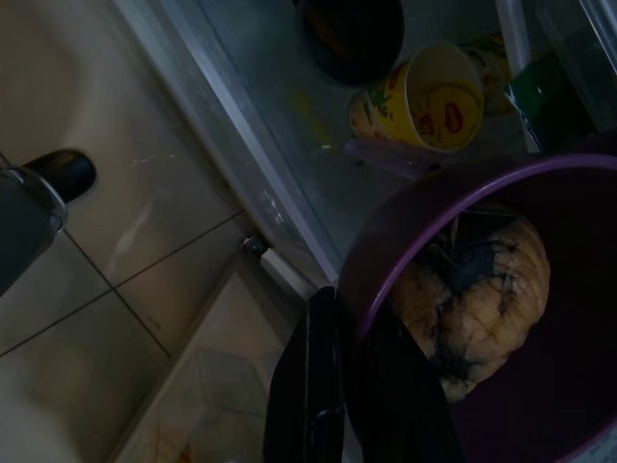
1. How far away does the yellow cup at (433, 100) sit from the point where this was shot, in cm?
Around 32.7 cm.
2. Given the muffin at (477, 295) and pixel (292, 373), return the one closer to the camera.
The nearer one is pixel (292, 373).
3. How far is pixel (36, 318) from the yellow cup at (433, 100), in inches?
Just about 25.7 in.
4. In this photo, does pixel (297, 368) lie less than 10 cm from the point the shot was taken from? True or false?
True.
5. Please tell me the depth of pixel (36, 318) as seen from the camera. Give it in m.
Its depth is about 0.610 m.
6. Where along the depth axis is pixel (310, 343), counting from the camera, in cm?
Around 7.9 cm.
